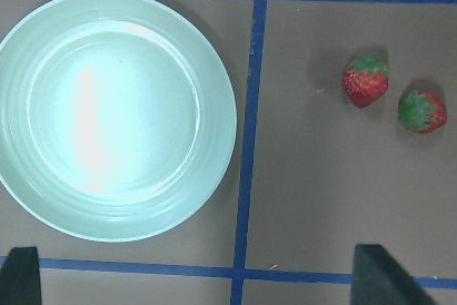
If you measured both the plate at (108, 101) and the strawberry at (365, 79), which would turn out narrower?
The strawberry.
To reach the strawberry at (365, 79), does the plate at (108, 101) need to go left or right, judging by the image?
Right.
